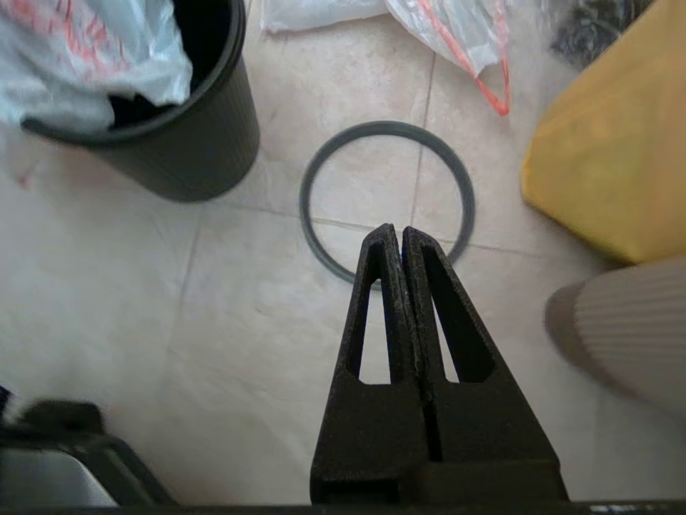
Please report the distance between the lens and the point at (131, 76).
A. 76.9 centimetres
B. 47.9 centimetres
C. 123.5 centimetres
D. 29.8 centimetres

B

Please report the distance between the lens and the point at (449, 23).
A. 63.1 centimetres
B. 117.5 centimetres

A

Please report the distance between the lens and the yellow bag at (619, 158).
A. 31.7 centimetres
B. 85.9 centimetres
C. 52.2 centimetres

C

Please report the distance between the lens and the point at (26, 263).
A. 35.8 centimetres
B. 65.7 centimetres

B

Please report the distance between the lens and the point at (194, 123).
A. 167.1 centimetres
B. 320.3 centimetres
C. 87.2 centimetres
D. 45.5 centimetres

D

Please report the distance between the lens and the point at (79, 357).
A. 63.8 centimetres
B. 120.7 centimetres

A

